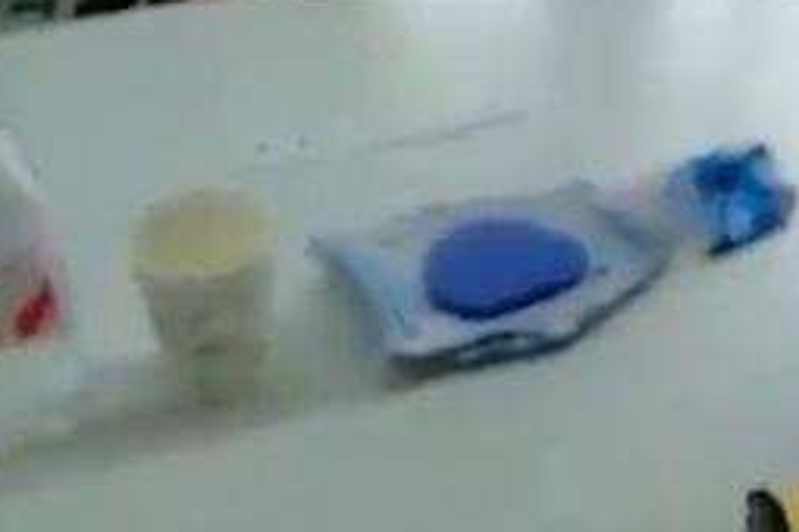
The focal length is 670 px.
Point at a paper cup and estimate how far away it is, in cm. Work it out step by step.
Location: (198, 242)
Opposite edges: (202, 192), (202, 399)
Size in pixels = 399 - 192 = 207 px
Actual size ≈ 10.0 cm
Depth = focal length × actual size / size in pixels = 670 × 10.0 / 207 = 32.4 cm
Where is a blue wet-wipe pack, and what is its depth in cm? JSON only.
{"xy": [465, 283], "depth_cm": 37.2}
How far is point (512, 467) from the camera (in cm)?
27.4
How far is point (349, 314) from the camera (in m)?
0.367
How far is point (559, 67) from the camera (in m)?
0.744
